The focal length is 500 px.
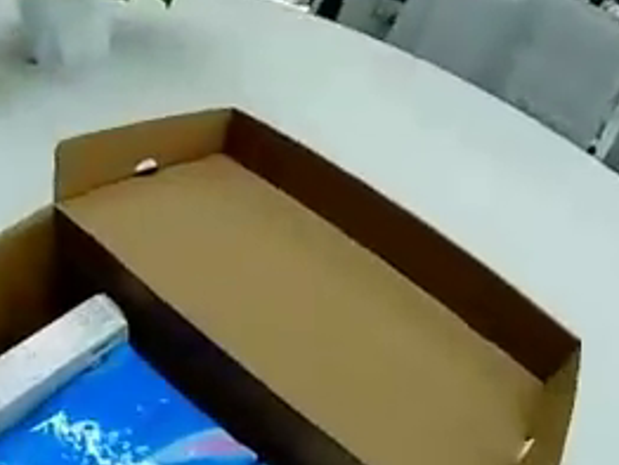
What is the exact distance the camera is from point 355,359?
0.249m

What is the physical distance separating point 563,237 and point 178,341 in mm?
480

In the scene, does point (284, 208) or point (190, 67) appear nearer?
point (284, 208)

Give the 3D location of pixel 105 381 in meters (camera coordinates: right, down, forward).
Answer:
(-0.105, 0.074, 0.234)

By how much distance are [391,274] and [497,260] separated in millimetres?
196

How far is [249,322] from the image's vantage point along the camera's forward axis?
0.808 ft

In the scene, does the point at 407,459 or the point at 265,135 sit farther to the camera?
the point at 265,135

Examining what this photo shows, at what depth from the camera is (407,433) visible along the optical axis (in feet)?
0.716

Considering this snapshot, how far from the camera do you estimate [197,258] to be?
0.275 m

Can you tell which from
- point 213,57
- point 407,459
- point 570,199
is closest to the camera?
point 407,459

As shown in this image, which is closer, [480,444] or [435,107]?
[480,444]

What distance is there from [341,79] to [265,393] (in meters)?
0.607

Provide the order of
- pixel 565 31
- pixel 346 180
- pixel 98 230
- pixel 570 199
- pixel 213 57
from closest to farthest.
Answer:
pixel 98 230, pixel 346 180, pixel 570 199, pixel 213 57, pixel 565 31

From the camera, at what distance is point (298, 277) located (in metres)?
0.292

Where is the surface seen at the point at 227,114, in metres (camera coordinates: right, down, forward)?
(-0.061, -0.093, 0.377)

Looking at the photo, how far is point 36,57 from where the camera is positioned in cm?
62.7

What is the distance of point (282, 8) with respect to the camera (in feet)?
3.261

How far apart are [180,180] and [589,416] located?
37.2 centimetres

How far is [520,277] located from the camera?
46.5 centimetres

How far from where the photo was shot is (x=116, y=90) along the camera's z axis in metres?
0.589

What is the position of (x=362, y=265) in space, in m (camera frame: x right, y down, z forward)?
(0.035, 0.021, 0.328)

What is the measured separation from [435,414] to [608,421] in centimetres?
23.5

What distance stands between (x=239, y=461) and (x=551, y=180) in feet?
1.983
